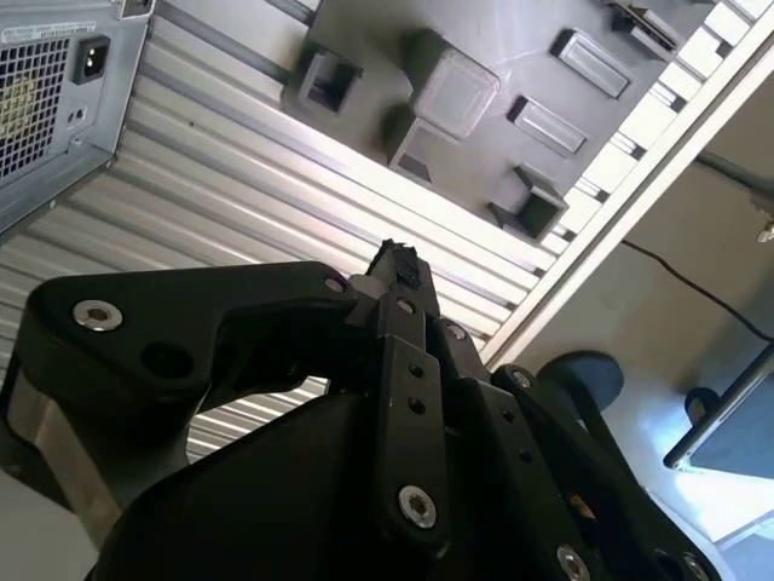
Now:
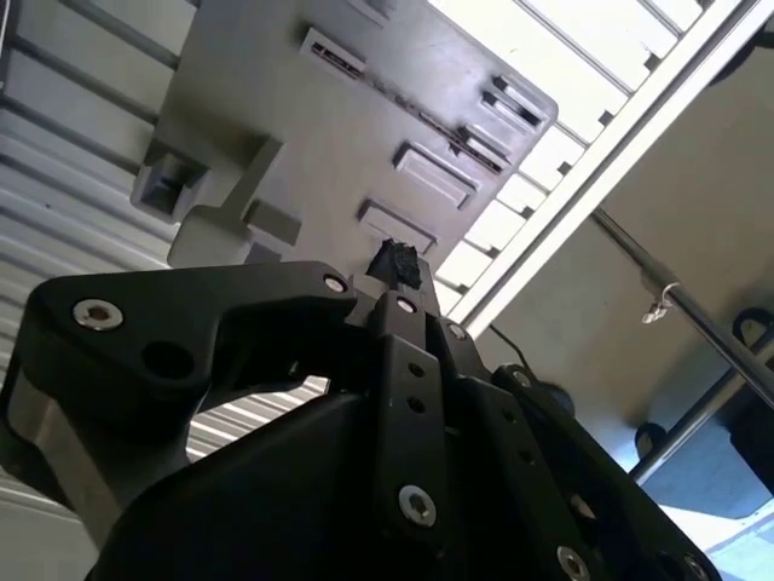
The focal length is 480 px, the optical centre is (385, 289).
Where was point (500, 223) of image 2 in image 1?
[651, 117]
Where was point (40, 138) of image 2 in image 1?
[190, 46]
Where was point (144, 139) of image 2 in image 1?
[296, 43]
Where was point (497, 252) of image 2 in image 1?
[643, 152]
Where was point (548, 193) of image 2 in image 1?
[704, 81]
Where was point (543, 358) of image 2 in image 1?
[590, 326]
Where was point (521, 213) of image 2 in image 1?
[673, 106]
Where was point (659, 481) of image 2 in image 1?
[715, 444]
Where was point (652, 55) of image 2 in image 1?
out of view
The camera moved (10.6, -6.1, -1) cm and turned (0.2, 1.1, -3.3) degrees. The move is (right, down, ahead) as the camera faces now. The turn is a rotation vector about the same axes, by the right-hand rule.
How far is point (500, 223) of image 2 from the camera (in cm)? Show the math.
In image 1: (651, 117)
Lens distortion: small
Corrected for the turn = (651, 117) rotated by (-0.2, -1.1, 3.3) degrees = (648, 136)
Shift in x = 648 - 500 = 148 px
Pixels from centre = 648 - 385 = 263 px
Depth = (focal length · move right - pixels from centre · move ahead) / shift = (480 · 10.6 - 263 · (-1)) / 148 = (5088 - (-263)) / 148 = 5351 / 148 = 36.2 cm
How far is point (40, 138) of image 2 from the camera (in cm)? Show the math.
In image 1: (190, 46)
Lens distortion: small
Corrected for the turn = (190, 46) rotated by (-0.2, -1.1, 3.3) degrees = (194, 35)
Shift in x = 194 - 40 = 154 px
Pixels from centre = 194 - 385 = -191 px
Depth = (focal length · move right - pixels from centre · move ahead) / shift = (480 · 10.6 - (-191) · (-1)) / 154 = (5088 - 191) / 154 = 4897 / 154 = 31.8 cm
